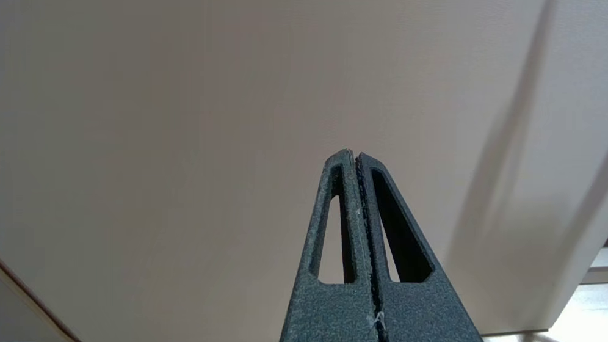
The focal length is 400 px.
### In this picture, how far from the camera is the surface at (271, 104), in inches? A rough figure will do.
18 inches

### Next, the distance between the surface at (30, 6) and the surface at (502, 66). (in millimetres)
469 millimetres

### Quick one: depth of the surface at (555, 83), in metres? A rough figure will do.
0.43 metres

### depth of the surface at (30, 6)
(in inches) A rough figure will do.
15 inches

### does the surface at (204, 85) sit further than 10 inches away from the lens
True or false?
true

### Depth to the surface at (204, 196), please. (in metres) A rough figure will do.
0.53 metres

